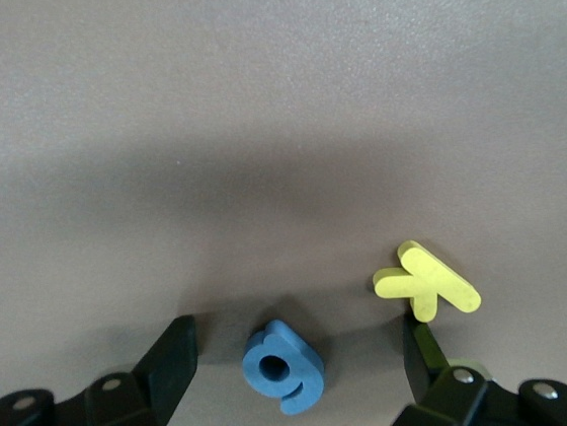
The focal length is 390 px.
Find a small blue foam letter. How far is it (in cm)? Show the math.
Location: (281, 367)
Opposite edges: (251, 337), (316, 402)
Span in the image = sqrt((316 - 251)**2 + (402 - 337)**2) = 92 px
Physical span ~ 3.3 cm
Distance from the camera = focal length * physical span / span in the image = 390 * 3.3 / 92 = 14.0 cm
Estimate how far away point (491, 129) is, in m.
0.128
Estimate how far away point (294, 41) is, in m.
0.122
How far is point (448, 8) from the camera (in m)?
0.120
